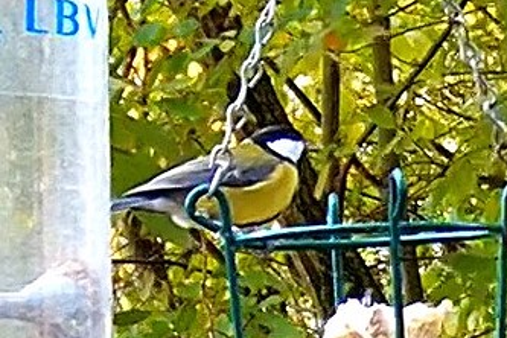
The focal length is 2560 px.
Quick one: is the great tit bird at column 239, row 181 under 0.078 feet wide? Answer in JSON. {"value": false}
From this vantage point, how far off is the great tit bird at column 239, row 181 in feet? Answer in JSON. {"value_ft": 6.1}
